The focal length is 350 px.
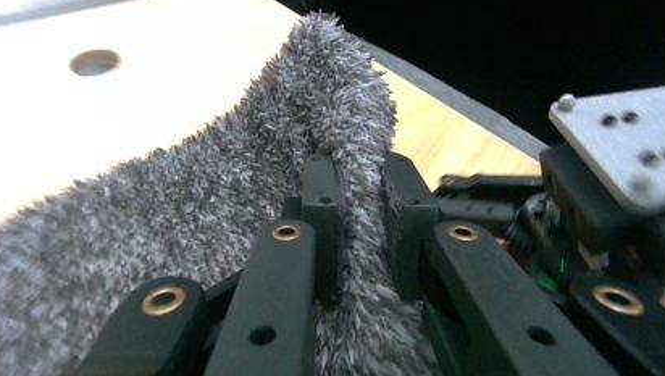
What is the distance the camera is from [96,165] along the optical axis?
266mm

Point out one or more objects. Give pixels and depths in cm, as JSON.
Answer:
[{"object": "grey cloth", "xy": [233, 192], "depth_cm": 18.2}]

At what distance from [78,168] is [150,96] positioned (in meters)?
0.096

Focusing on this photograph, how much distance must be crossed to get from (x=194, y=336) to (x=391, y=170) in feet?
0.217

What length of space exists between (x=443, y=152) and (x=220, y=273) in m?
0.257

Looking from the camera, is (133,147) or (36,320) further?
(133,147)

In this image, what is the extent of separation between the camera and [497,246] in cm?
7.2

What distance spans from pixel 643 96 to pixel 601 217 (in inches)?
2.11

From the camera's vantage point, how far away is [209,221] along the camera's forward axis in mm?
179

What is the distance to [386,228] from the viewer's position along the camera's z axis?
3.72 inches

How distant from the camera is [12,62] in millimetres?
316

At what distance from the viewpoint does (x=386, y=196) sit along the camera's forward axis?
0.097m

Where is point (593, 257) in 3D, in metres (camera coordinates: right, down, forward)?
(0.105, 0.028, 0.141)

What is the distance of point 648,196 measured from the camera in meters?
0.114

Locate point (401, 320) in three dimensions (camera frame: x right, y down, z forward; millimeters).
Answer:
(16, 31, 82)

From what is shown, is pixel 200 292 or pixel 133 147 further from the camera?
pixel 133 147

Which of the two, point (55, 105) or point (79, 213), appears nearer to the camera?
point (79, 213)

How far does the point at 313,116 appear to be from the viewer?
139 mm
